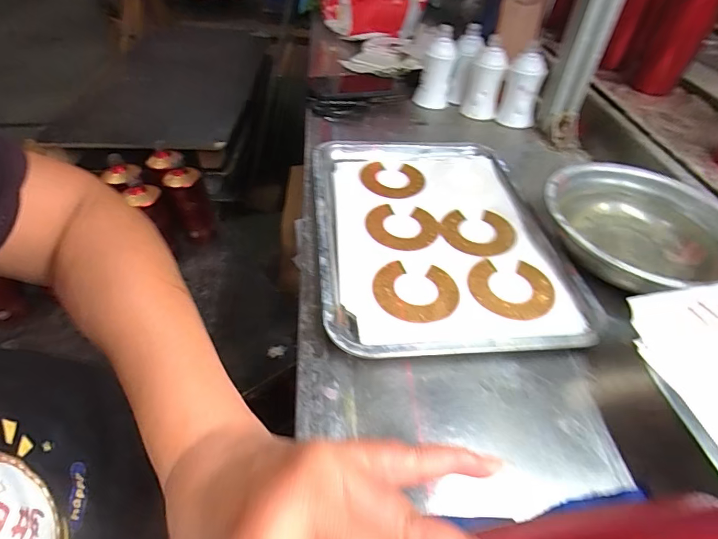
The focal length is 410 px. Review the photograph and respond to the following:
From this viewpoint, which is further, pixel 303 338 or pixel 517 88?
pixel 517 88

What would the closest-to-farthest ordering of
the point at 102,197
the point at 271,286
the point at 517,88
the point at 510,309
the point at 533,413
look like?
1. the point at 102,197
2. the point at 533,413
3. the point at 510,309
4. the point at 517,88
5. the point at 271,286

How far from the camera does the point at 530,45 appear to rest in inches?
25.51

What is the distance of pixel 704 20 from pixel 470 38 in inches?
15.01

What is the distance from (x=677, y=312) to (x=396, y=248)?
9.91 inches

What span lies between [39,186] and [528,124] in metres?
0.671

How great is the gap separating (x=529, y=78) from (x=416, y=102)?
189mm

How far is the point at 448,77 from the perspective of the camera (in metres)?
0.714

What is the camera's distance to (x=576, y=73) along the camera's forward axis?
0.608 meters

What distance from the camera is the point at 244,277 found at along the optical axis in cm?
99.0

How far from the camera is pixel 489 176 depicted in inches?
21.42

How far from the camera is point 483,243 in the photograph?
0.459 meters

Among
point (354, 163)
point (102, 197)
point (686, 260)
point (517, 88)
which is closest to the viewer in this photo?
point (102, 197)

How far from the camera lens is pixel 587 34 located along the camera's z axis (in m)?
0.570

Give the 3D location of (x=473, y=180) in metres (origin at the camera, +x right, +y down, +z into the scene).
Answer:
(0.150, -0.116, 0.540)

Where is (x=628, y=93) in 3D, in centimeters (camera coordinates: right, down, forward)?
(49.6, -32.4, 76.1)

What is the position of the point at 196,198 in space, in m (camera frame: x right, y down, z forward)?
(-0.365, -0.159, 0.927)

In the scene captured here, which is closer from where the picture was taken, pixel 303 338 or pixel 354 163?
pixel 303 338

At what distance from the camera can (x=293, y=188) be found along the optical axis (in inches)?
54.69

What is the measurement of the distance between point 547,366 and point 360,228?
0.233 meters

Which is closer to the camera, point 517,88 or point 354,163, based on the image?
point 354,163

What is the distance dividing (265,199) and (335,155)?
43.45 inches

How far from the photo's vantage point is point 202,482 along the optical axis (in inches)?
7.17
